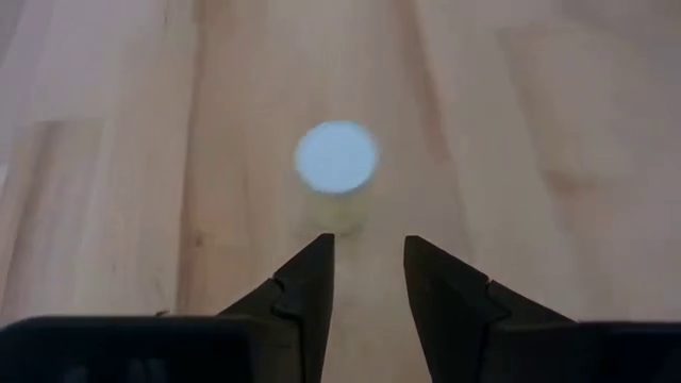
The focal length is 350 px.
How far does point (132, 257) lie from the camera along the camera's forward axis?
0.530 feet

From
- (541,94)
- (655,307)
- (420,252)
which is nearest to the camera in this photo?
(420,252)

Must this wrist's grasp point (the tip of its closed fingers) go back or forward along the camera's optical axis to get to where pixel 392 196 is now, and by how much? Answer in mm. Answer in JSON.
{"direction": "forward", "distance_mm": 66}

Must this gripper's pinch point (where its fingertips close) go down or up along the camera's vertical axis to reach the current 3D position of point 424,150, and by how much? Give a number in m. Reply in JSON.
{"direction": "up", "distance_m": 0.043}

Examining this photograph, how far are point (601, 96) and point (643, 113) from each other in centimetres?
2.4

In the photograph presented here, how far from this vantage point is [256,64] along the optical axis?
0.205 m

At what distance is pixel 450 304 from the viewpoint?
0.235 feet

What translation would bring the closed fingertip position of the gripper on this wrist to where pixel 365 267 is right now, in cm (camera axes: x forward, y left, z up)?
(5.3, 0.0, -1.5)

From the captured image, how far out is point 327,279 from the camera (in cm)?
8.7

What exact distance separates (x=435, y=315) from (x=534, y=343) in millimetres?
34

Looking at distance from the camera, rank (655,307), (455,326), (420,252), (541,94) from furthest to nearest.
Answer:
(541,94), (655,307), (420,252), (455,326)

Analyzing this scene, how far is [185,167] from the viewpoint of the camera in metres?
0.179

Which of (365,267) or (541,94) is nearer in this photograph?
(365,267)

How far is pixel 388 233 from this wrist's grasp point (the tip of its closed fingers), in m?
0.060

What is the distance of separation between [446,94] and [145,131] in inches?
6.69

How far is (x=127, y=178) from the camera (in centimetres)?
17.6

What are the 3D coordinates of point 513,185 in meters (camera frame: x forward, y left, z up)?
(0.179, -0.089, 0.005)

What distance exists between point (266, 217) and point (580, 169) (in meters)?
0.167

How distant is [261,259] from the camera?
16.3 centimetres

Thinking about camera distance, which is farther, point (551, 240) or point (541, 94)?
point (541, 94)

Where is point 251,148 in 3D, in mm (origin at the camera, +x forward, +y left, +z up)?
(184, 49, 25)

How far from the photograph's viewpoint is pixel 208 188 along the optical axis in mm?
175

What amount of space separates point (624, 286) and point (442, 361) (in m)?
0.139

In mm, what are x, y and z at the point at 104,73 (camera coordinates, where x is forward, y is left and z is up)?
(200, 140, 71)

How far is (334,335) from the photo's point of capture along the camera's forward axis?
0.495 feet

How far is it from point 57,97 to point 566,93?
11.59 inches
